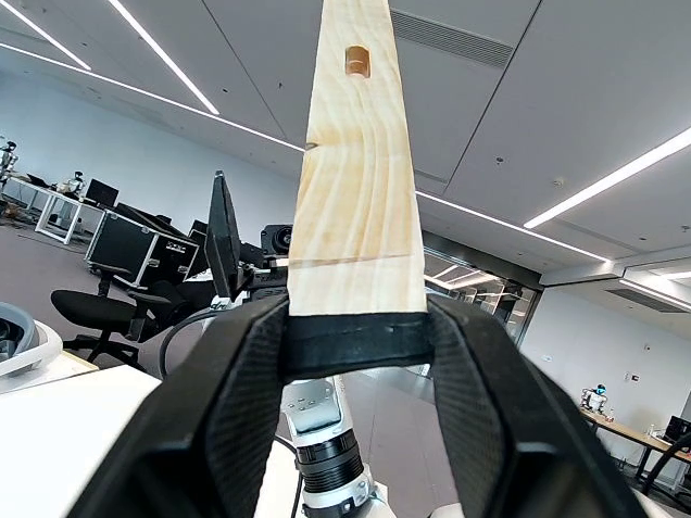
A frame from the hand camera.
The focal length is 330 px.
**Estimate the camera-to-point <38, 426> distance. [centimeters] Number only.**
49.5

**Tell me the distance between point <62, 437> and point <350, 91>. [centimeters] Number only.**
65.8

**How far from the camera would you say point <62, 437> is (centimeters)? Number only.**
49.3

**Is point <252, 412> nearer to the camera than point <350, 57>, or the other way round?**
point <252, 412>

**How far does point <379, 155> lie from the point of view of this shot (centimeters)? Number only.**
12.5

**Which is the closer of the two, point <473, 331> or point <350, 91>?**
point <473, 331>

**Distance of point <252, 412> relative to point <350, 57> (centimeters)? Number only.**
14.3

